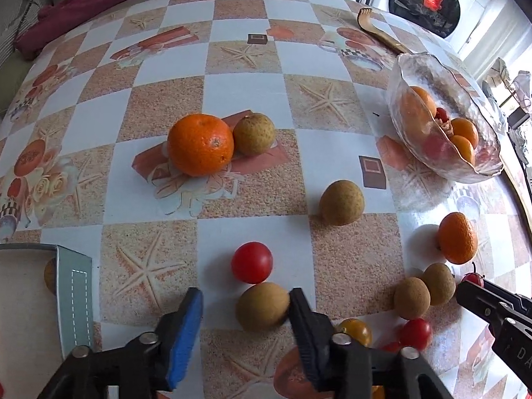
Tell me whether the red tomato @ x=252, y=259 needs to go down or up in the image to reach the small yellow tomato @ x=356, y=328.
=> down
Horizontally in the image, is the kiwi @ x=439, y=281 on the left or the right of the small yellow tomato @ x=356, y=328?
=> right
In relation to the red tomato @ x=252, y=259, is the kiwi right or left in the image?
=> right
